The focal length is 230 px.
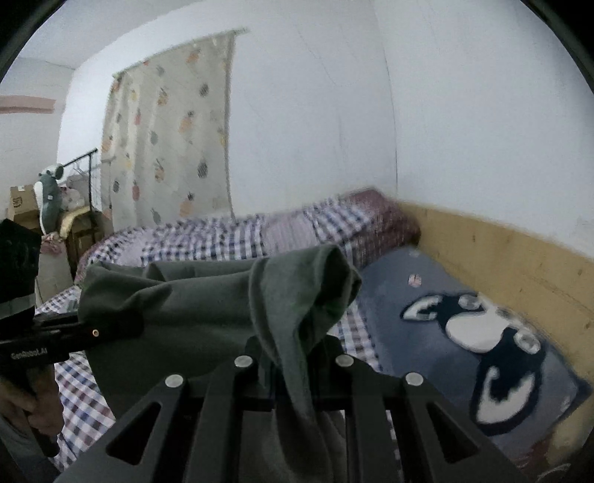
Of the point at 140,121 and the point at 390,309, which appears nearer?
the point at 390,309

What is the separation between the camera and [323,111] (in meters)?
1.187

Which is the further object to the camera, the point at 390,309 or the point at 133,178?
the point at 133,178

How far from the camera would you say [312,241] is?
3.112 feet

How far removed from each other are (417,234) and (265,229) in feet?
2.315

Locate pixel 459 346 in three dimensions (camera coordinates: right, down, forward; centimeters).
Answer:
(31.5, 16.6, 32.4)

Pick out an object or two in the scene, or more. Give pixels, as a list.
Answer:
- penguin pillow (483, 346)

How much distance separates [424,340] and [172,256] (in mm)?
1044

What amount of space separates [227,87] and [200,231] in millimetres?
989

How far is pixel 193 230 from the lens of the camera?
1155 millimetres

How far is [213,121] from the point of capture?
1.227m

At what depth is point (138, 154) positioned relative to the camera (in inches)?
50.49

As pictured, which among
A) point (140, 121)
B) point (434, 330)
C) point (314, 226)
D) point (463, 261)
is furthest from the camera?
point (140, 121)

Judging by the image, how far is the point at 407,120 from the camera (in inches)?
39.80

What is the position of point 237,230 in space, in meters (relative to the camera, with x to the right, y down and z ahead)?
(-0.266, -0.130, 1.058)

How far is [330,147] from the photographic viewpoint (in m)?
1.259

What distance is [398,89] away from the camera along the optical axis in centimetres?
101.3

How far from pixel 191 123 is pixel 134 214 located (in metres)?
0.805
